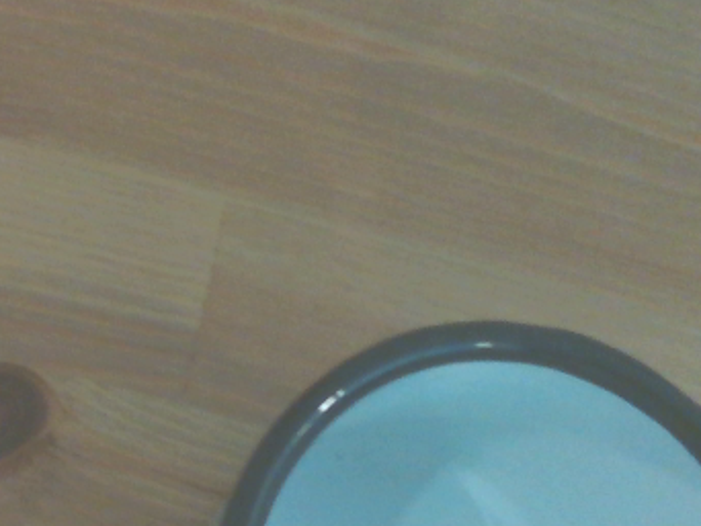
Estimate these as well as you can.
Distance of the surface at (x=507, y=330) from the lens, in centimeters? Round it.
20 cm
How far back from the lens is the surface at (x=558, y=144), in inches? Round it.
12 in
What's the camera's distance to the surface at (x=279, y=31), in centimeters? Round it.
29 cm
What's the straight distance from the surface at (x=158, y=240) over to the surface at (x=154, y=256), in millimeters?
4 mm
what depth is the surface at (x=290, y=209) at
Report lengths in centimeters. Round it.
28 cm
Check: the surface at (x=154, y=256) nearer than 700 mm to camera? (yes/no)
Yes
